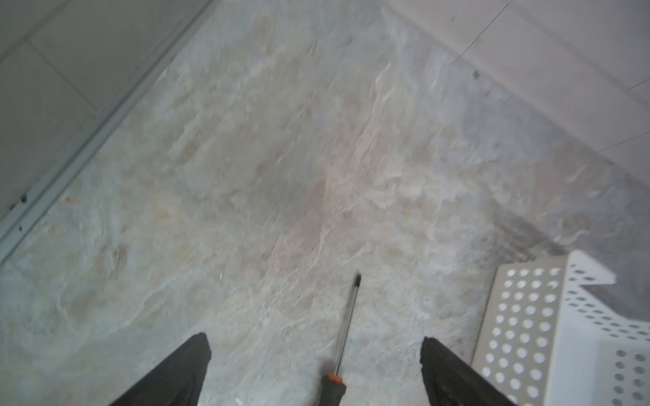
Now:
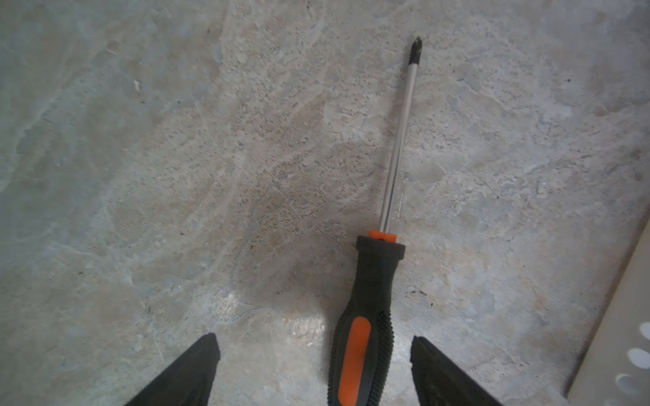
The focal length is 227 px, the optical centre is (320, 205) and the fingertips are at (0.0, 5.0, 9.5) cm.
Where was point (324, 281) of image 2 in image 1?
[300, 402]
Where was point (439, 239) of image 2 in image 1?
[365, 380]
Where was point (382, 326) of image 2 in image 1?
out of view
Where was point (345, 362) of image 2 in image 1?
out of view
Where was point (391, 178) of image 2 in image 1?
[343, 342]
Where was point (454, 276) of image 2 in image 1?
[373, 404]
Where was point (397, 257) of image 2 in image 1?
[342, 393]
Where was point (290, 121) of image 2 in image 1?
[295, 304]
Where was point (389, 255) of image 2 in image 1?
[337, 390]
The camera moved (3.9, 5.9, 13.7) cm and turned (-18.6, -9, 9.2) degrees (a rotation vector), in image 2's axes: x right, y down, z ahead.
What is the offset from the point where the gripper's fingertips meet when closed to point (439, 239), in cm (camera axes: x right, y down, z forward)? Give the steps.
In image 1: (365, 380)
Lens distortion: small, but non-square pixels can throw off triangulation
Depth ≈ 13.1 cm
Right of the camera ≈ 6.9 cm
Down from the camera ≈ 1.8 cm
Offset = (right, down, depth) − fingertips = (6.9, 1.8, 13.1) − (0.0, 5.0, 9.5) = (6.9, -3.2, 3.6) cm
Is that point where the fingertips would close? no
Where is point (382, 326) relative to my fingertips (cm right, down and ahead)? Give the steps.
In image 1: out of view, so can't triangulate
Depth ≈ 11.2 cm
Right of the camera ≈ 3.1 cm
Down from the camera ≈ 5.6 cm
Offset = (right, down, depth) − fingertips = (3.1, 5.6, 11.2) − (0.0, 5.0, 9.5) = (3.1, 0.6, 1.7) cm
Is that point where the fingertips would close? maybe
